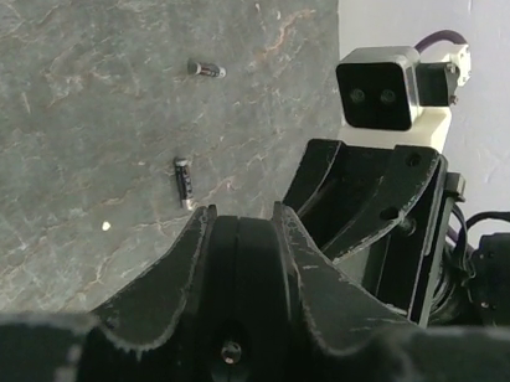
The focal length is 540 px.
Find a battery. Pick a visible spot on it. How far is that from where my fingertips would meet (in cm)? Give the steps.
Where the fingertips would meet: at (243, 222), depth ≈ 14.9 cm
Battery: at (183, 173), depth ≈ 43.6 cm
Ahead = object depth − fingertip depth = 43.6 − 14.9 = 28.7 cm
Right of the fingertips ≈ -5.4 cm
Down from the fingertips ≈ -0.2 cm
Distance = √(ahead² + right² + down²) = √(28.7² + (-5.4)² + (-0.2)²) = 29.2 cm
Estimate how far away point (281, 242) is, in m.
0.11
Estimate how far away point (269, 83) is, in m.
0.57
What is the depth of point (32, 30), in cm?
31.3
